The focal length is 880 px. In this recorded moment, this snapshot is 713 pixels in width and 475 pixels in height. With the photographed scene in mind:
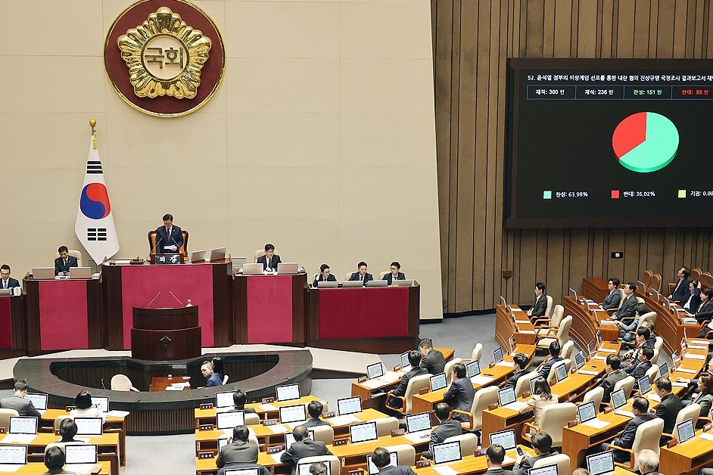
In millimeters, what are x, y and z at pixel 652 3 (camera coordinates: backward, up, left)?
(-16965, 4501, -5681)

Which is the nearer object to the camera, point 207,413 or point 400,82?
point 207,413

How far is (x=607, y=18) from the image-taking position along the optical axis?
1687 cm

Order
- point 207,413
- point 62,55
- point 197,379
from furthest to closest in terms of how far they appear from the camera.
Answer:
point 62,55 > point 197,379 > point 207,413

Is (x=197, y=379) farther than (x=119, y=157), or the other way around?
(x=119, y=157)

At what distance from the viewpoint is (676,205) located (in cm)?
1666

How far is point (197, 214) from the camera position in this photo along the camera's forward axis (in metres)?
15.5

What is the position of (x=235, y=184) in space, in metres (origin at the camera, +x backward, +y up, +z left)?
(-15.57, 0.92, 2.11)

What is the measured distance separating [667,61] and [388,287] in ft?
23.4

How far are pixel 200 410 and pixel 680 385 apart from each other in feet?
18.1

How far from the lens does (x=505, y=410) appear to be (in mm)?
9409

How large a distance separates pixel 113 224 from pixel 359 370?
5.39 metres

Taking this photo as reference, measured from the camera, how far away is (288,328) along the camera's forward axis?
13743 millimetres

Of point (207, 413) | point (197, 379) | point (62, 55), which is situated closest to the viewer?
point (207, 413)

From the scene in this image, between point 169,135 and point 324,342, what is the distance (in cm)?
456

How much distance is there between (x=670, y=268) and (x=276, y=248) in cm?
800

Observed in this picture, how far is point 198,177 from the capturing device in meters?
15.5

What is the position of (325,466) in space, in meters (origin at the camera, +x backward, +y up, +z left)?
(-7.03, -1.83, 0.25)

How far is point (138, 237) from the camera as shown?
15.5 meters

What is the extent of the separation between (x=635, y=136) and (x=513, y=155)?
235cm

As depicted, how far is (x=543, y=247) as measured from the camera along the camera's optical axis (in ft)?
56.8

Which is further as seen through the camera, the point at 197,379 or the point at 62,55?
the point at 62,55

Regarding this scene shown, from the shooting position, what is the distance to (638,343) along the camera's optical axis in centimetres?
1161
